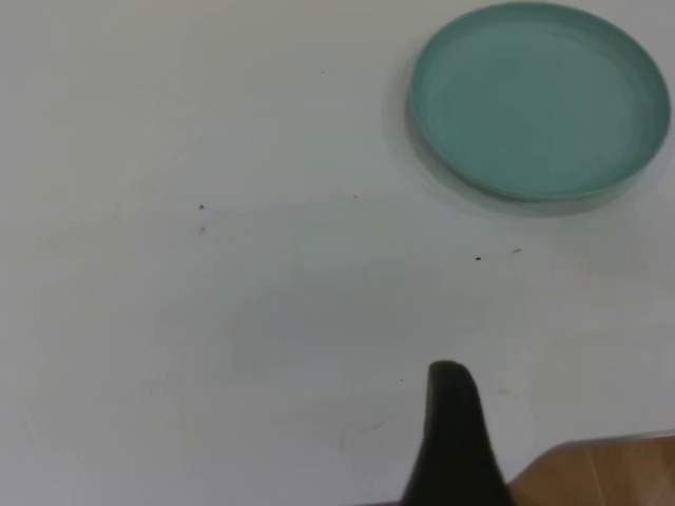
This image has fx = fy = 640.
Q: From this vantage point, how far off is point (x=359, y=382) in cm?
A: 43cm
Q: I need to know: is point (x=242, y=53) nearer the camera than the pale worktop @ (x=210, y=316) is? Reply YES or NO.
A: NO
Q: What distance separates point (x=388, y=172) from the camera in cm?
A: 51cm
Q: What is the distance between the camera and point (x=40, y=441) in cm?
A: 43cm
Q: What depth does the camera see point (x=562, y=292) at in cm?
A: 46cm
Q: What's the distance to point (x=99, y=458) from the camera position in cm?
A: 42cm
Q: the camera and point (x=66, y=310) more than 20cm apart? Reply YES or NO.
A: YES
